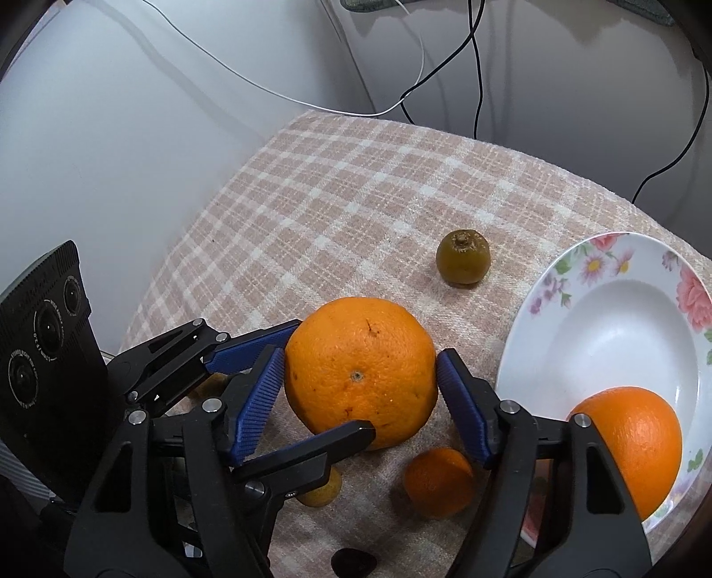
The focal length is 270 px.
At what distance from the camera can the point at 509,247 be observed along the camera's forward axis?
6.20 inches

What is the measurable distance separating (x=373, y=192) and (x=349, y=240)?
0.158 feet

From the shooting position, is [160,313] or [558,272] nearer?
[558,272]

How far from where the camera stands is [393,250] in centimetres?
18.6

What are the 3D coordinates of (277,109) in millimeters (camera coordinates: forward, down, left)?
(330, -249, 117)

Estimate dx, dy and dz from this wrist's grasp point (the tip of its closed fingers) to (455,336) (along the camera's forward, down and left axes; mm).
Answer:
(18, -4, -54)

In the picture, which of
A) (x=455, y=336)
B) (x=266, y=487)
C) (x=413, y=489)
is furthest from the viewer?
(x=455, y=336)

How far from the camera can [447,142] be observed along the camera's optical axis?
0.702 feet

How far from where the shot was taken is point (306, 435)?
14.6cm

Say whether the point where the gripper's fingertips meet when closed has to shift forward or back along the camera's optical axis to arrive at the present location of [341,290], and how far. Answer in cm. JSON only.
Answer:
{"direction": "forward", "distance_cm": 5.7}

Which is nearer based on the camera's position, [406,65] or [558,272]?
[558,272]

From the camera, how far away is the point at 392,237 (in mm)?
191

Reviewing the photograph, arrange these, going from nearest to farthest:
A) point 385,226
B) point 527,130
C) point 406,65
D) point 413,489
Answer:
point 413,489 < point 385,226 < point 527,130 < point 406,65

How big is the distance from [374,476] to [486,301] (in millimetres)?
120

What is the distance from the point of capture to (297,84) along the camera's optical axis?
32.8cm

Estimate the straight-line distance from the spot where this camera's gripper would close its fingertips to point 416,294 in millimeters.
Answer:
58

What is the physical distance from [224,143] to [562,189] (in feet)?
1.251

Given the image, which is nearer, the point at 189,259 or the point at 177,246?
the point at 189,259

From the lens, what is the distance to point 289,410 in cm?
15.8

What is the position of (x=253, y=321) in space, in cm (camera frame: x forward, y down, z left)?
(19.8, 3.2, 8.0)

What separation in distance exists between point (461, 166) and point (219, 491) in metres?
0.239

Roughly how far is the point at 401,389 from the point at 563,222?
0.159m

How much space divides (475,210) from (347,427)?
0.531 ft

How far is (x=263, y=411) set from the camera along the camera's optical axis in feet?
0.267

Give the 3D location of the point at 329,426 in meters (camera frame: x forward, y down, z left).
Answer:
(0.099, 0.059, 0.011)

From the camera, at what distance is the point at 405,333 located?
0.363ft

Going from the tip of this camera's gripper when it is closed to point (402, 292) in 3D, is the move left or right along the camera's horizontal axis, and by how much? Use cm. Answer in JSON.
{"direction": "right", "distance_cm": 2.7}
